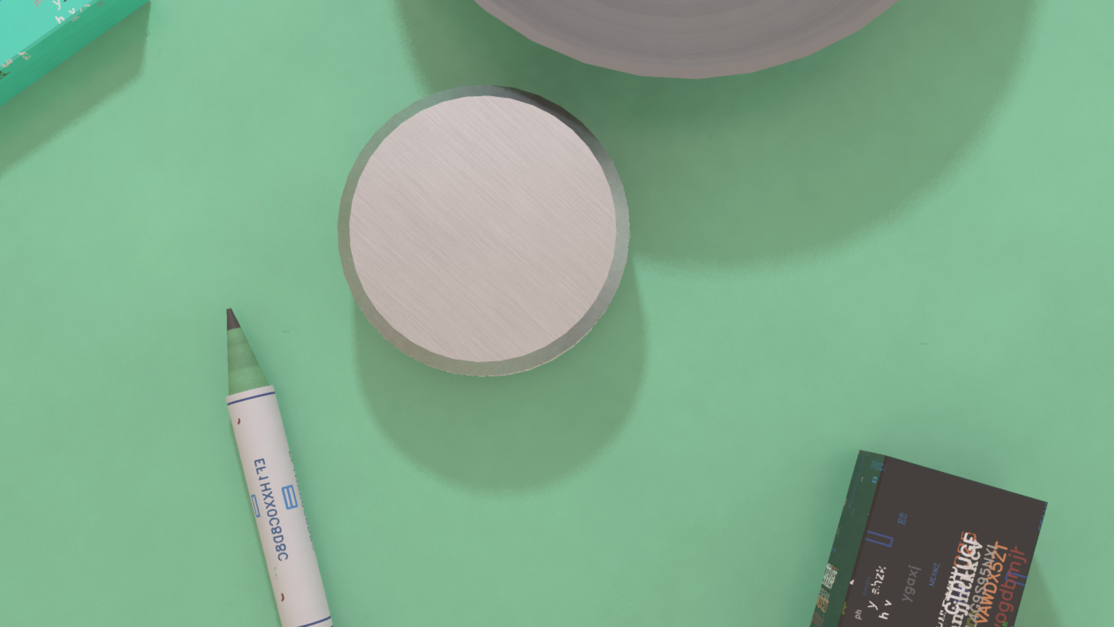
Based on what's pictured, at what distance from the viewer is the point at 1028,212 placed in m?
0.498

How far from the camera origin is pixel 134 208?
49.8cm

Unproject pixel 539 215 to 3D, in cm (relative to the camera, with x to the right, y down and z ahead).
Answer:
(-0.5, -2.8, 46.3)

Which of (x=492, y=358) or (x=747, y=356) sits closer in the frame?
(x=492, y=358)

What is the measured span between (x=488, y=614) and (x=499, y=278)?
0.107 metres

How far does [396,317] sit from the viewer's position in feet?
1.515

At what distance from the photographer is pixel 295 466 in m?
0.495

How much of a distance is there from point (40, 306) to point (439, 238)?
13.2 centimetres

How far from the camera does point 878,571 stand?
453 millimetres

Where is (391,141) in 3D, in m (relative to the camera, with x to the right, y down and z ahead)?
(-0.048, -0.050, 0.464)

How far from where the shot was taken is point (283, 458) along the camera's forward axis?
48.3 centimetres

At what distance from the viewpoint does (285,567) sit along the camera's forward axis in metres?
0.479

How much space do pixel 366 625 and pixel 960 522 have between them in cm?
18.1

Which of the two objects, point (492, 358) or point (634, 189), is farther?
point (634, 189)

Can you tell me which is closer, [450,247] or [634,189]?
[450,247]

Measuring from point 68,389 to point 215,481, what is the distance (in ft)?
0.176

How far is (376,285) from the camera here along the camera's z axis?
0.462 meters

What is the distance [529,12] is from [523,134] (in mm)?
35

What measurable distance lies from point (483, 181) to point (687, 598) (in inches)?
5.63

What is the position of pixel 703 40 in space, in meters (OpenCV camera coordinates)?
(0.043, -0.080, 0.474)

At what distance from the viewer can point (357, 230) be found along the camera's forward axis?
0.463 meters
